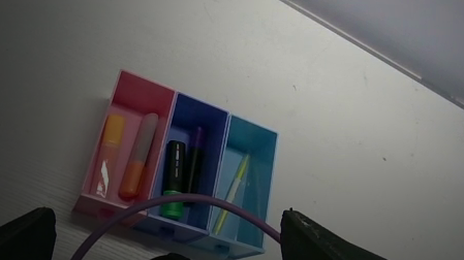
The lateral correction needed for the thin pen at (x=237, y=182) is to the right.
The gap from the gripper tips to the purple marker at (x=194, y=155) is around 395 mm.
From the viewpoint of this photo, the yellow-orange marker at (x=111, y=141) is 511 mm away.
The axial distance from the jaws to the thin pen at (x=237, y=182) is 271 mm.
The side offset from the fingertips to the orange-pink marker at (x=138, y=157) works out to 49 mm to the left.
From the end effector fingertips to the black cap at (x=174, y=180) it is 375 mm.
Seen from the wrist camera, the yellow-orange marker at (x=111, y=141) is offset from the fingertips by 84 mm to the left.
